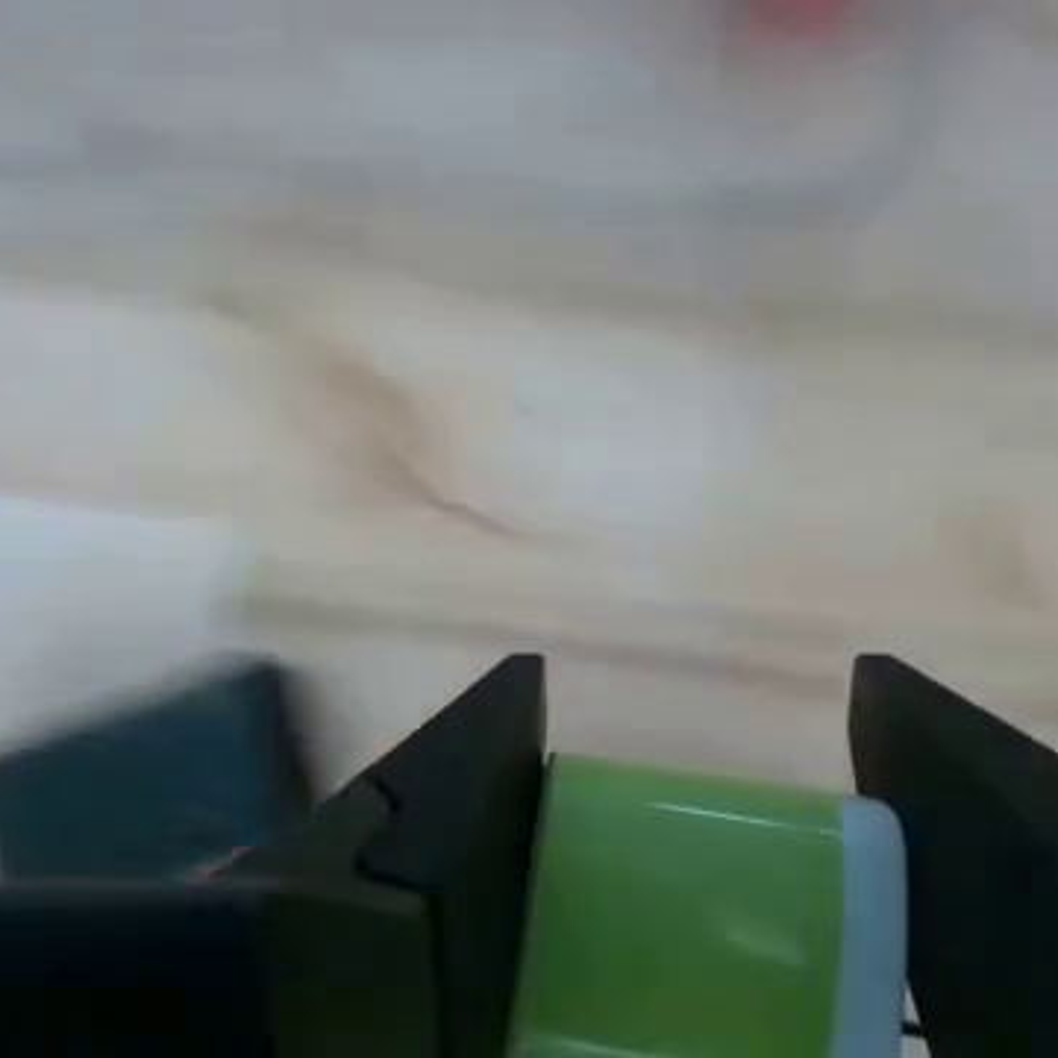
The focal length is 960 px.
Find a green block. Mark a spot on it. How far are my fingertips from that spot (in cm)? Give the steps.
Where the fingertips would meet: pixel (703, 697), depth ≈ 10.9 cm
Green block: pixel (715, 897), depth ≈ 7.6 cm
Forward = object depth - fingertip depth = 7.6 - 10.9 = -3.3 cm
Right of the fingertips ≈ -0.2 cm
Down from the fingertips ≈ 1.1 cm
Distance = √(forward² + right² + down²) = √((-3.3)² + (-0.2)² + 1.1²) = 3.5 cm
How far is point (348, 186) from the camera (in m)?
0.203
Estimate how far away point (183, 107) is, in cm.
21.1
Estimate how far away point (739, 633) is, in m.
0.178
